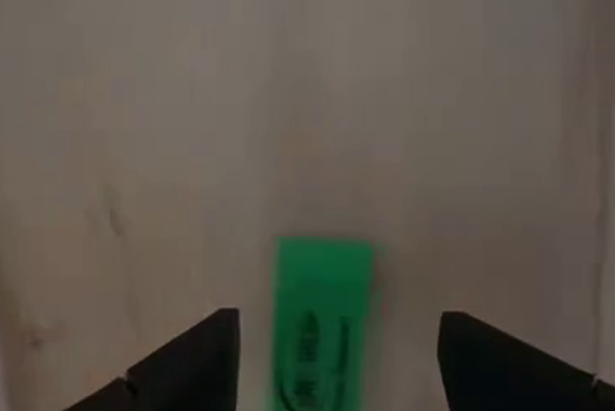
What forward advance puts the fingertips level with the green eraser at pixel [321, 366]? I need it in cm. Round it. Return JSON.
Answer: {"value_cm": 1}
